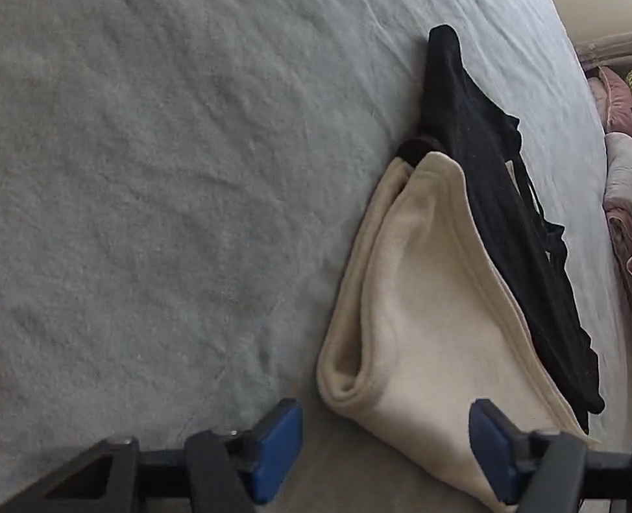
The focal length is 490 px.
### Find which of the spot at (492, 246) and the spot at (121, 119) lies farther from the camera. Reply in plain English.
It's the spot at (492, 246).

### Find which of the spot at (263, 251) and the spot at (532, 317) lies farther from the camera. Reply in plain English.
It's the spot at (532, 317).

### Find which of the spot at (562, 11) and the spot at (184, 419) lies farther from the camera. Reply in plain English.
It's the spot at (562, 11).

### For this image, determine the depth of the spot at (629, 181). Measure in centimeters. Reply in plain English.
102.2 centimetres from the camera.

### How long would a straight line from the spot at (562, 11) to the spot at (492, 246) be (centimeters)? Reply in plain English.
It comes to 235.1 centimetres.

